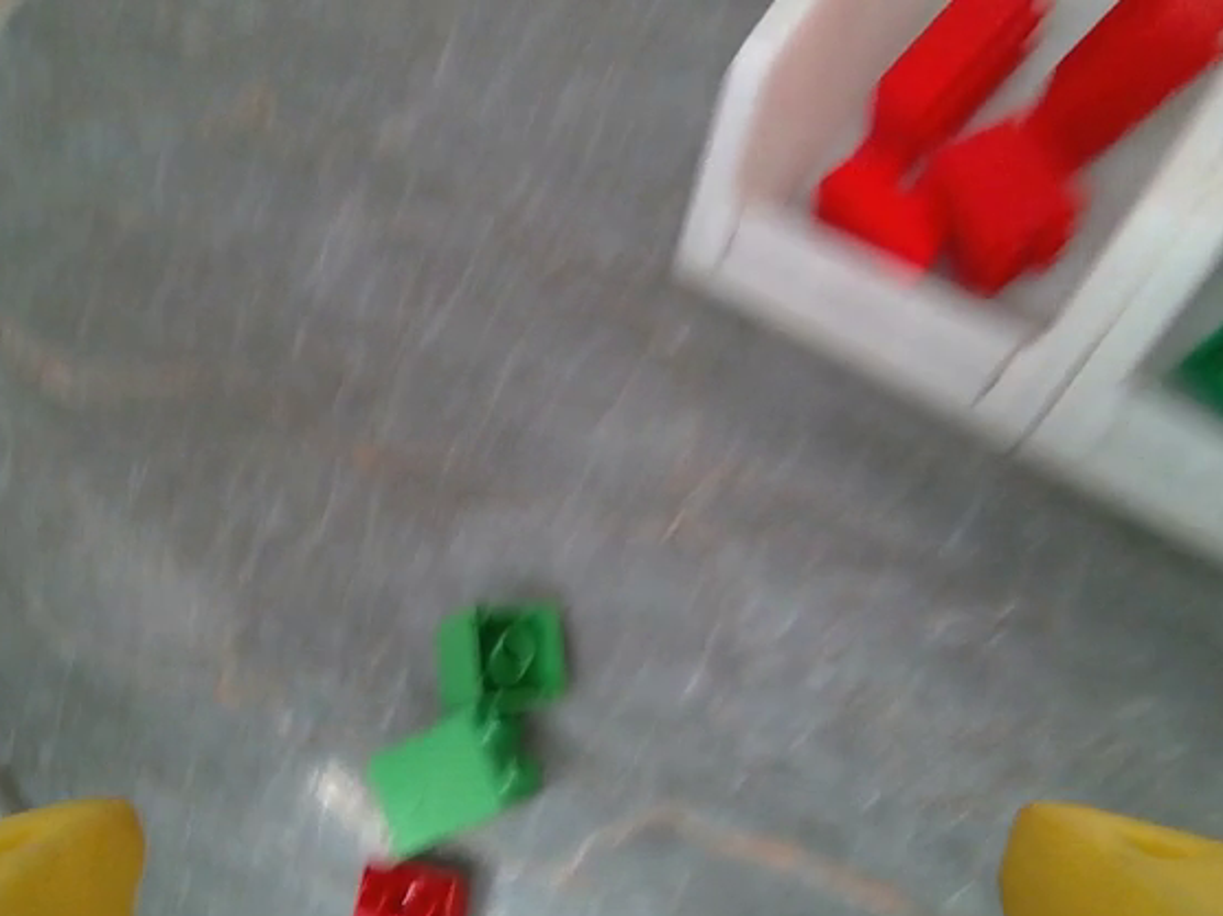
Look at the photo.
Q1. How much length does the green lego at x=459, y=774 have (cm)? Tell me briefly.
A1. around 4.7 centimetres

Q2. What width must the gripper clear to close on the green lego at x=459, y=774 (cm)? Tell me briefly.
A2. Close to 3.1 centimetres.

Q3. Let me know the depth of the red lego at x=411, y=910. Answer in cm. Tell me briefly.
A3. Roughly 26.8 centimetres from the viewpoint.

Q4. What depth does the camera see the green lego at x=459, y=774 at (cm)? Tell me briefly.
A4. Maybe 25.9 centimetres.

